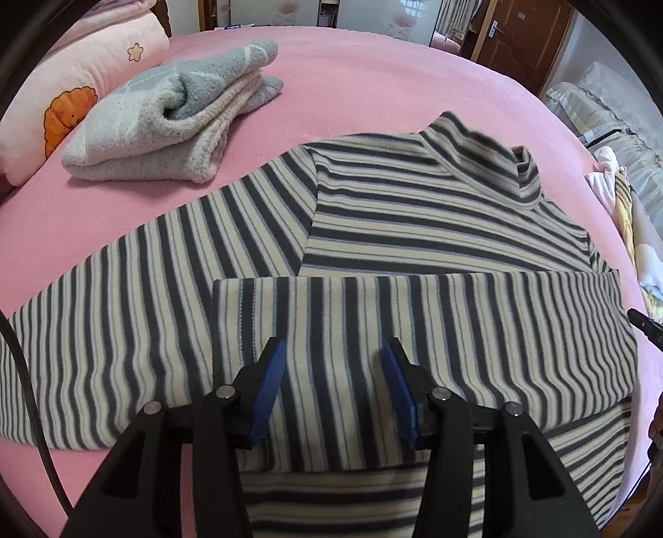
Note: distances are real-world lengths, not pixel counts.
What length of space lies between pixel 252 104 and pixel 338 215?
195 millimetres

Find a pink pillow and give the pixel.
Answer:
(75, 83)

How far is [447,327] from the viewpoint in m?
0.132

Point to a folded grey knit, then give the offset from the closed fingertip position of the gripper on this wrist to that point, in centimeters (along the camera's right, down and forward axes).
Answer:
(166, 124), offset (-11.7, -14.6, -0.2)

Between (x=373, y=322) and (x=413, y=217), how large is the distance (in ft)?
0.271

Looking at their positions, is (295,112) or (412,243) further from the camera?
(295,112)

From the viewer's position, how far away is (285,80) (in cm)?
29.7

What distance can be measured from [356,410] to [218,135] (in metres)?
0.231

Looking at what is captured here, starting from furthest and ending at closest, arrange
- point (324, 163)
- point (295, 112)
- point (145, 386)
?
point (295, 112), point (324, 163), point (145, 386)

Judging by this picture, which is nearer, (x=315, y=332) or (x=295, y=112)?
(x=315, y=332)

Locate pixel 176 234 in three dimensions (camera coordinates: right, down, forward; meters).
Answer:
(-0.107, -0.032, 0.153)

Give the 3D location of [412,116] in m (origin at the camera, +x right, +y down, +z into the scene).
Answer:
(0.105, -0.210, 0.264)

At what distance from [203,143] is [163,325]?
5.81 inches

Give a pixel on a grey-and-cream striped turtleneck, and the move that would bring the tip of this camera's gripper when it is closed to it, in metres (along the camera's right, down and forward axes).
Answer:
[414, 215], offset (0.060, -0.080, 0.037)

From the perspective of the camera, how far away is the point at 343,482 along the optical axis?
9.4 cm

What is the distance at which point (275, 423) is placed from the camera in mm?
103

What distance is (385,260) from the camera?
15.0 cm

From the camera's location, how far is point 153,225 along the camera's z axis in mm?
155

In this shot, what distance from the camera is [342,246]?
15.2cm

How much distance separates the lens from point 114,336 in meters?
0.111
